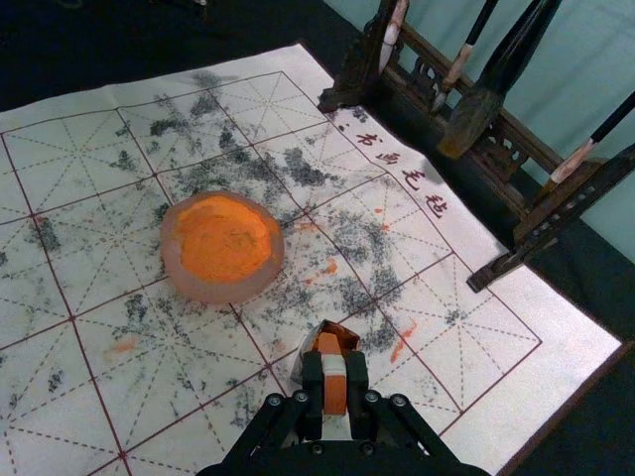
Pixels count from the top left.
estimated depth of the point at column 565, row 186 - 28.1 cm.
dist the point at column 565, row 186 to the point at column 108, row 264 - 34.2 cm.
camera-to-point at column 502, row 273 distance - 32.3 cm.
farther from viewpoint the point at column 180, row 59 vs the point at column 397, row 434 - The point at column 180, row 59.
